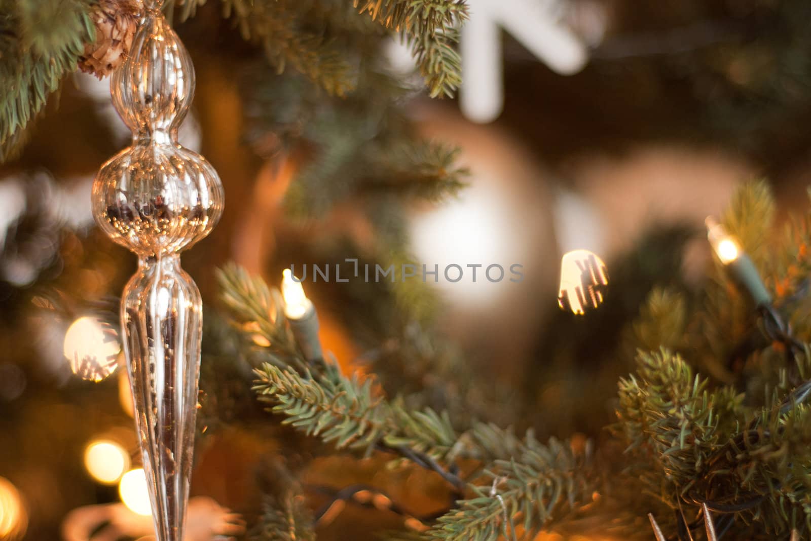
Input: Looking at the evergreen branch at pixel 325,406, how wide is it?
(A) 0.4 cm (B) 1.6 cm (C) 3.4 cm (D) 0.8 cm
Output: (C) 3.4 cm
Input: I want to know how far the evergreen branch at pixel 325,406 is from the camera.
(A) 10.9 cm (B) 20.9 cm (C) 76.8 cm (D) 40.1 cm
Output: (D) 40.1 cm
